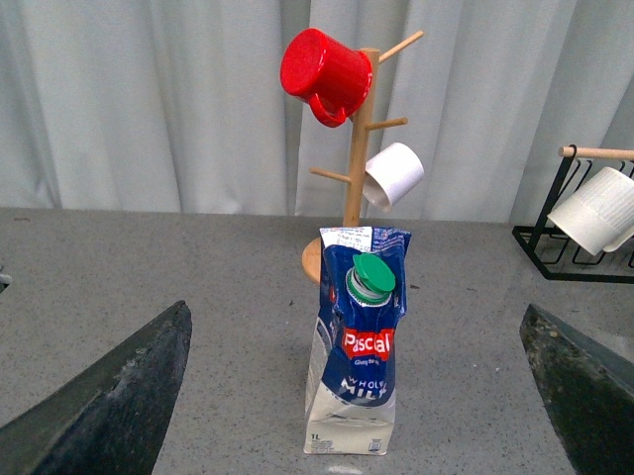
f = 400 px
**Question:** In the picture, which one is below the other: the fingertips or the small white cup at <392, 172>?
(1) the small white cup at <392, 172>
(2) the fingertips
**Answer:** (2)

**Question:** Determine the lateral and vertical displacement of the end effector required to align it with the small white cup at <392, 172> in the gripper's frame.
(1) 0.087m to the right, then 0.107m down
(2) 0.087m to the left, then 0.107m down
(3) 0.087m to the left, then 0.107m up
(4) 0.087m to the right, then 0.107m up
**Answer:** (1)

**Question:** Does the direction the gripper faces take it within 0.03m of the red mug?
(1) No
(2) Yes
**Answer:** (2)

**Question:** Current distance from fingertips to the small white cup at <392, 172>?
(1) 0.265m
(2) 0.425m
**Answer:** (2)

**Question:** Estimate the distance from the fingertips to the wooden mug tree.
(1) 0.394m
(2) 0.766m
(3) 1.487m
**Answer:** (1)

